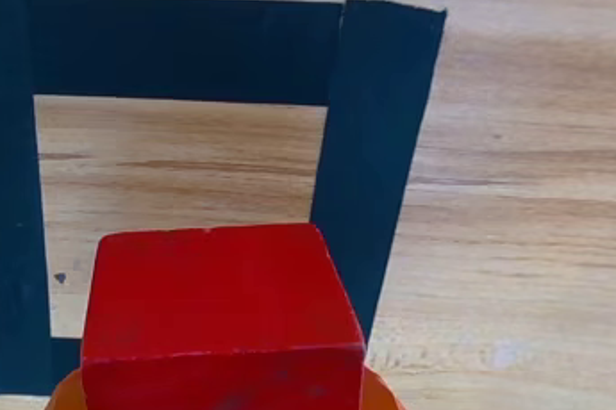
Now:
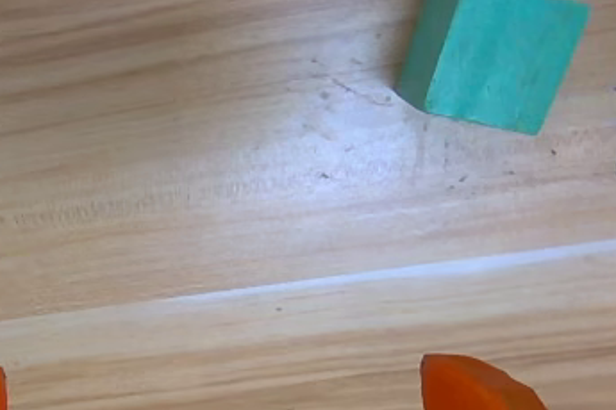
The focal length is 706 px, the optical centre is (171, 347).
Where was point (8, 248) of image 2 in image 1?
out of view
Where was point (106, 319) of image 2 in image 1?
out of view
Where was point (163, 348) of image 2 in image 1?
out of view
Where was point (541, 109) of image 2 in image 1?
out of view
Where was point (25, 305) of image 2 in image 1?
out of view
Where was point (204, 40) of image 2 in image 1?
out of view
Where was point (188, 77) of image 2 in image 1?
out of view
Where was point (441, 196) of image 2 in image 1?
out of view
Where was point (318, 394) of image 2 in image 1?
out of view
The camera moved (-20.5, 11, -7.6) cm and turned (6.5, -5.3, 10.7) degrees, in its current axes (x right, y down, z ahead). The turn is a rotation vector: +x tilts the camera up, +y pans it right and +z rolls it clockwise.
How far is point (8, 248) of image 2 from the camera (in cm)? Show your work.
In image 1: out of view, so can't triangulate
Depth by eye ≈ 30.2 cm
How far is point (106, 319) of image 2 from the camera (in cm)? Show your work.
In image 1: out of view, so can't triangulate
Depth by eye ≈ 31.6 cm
